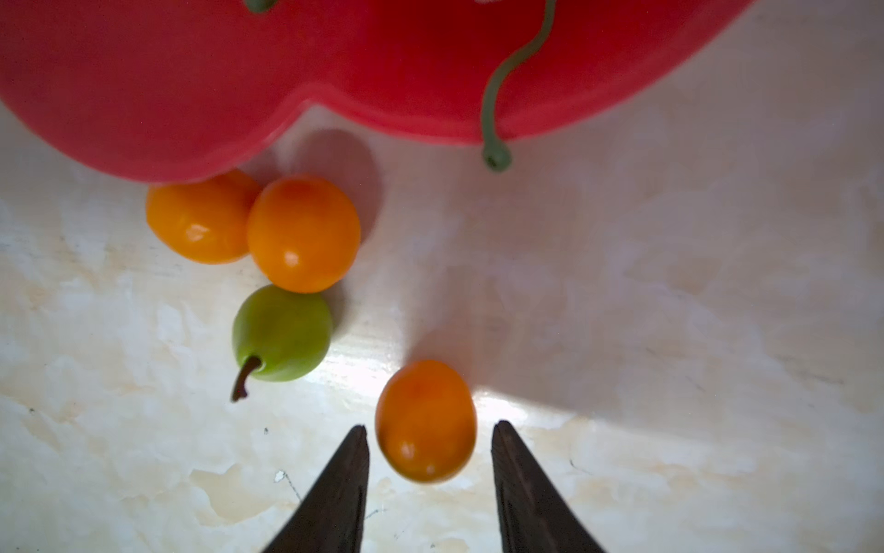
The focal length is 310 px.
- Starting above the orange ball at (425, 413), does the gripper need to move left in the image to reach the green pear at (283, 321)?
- yes
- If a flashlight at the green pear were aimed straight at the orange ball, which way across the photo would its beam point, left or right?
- right
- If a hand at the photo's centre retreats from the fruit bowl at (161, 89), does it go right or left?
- right
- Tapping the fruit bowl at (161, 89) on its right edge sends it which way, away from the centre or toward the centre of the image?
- away from the centre
